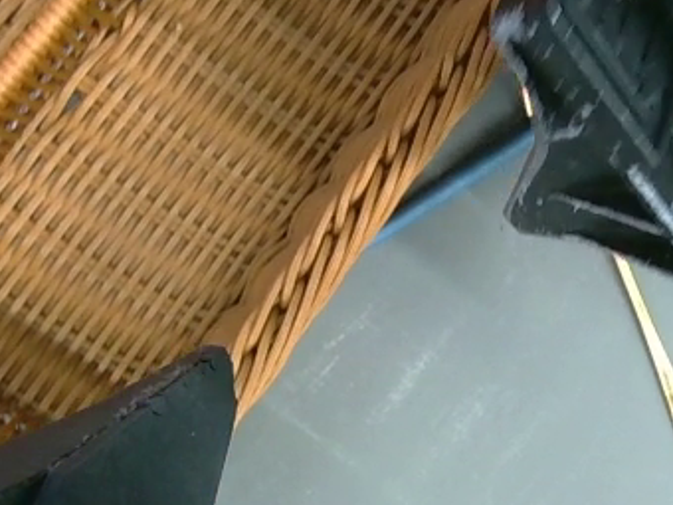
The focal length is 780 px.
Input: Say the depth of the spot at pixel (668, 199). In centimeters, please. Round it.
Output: I'd say 18cm.
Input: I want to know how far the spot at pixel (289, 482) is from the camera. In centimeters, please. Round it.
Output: Its depth is about 30cm.
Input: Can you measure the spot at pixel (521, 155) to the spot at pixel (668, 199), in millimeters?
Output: Around 120mm.
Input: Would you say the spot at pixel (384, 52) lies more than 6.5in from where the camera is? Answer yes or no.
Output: Yes.
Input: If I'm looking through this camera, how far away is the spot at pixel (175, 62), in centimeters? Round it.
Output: 27cm or so.
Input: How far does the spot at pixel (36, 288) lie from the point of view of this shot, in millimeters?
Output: I'd estimate 278mm.
